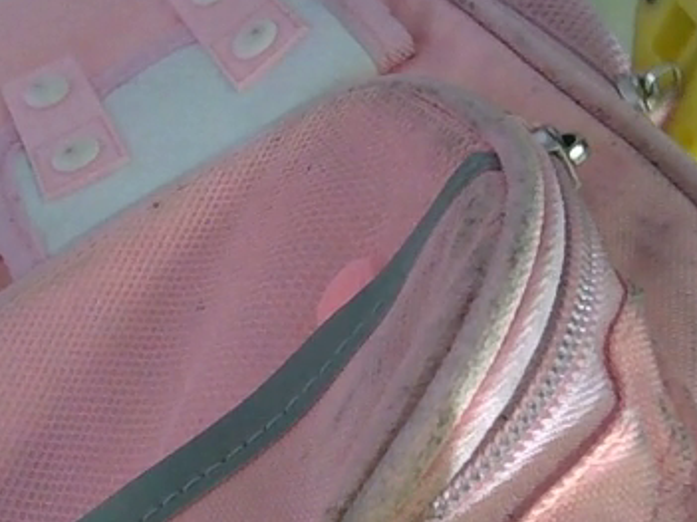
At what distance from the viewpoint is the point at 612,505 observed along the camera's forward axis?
0.098 m

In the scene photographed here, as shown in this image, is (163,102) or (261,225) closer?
(261,225)

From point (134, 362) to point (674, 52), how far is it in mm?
131

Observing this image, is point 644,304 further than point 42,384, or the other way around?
point 42,384

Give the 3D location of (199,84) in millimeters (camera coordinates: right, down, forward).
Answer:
(-39, -46, 208)

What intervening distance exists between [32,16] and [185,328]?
0.144 metres

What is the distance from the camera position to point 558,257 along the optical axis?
9.7 cm

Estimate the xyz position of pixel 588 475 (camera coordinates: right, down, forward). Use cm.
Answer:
(3.0, 2.7, 9.7)

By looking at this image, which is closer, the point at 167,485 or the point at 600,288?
the point at 600,288

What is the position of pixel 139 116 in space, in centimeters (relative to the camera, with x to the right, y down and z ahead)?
(-5.5, -3.8, 20.8)

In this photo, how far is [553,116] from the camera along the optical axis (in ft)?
0.530

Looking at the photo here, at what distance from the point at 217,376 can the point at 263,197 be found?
0.040 m

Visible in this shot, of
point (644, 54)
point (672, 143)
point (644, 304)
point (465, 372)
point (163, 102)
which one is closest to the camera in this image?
point (465, 372)

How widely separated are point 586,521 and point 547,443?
1.3cm

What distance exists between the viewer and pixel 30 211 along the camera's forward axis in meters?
0.202

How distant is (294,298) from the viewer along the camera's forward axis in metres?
0.151

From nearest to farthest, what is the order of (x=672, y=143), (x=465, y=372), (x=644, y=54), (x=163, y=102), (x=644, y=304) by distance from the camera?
(x=465, y=372)
(x=644, y=304)
(x=672, y=143)
(x=644, y=54)
(x=163, y=102)

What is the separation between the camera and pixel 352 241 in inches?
5.85

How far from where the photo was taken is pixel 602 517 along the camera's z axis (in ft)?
0.319

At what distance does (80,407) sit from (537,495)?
10.3 cm

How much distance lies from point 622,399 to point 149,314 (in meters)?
0.100

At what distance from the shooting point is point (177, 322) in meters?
0.162

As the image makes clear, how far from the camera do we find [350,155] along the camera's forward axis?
15.7 cm
